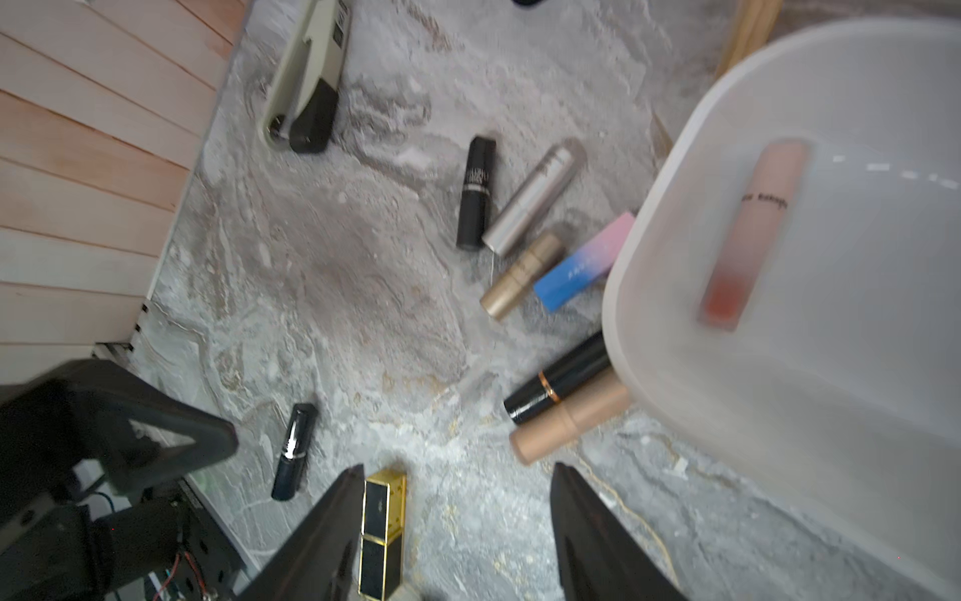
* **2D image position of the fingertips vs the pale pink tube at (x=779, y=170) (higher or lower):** lower
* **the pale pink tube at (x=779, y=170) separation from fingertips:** 20 centimeters
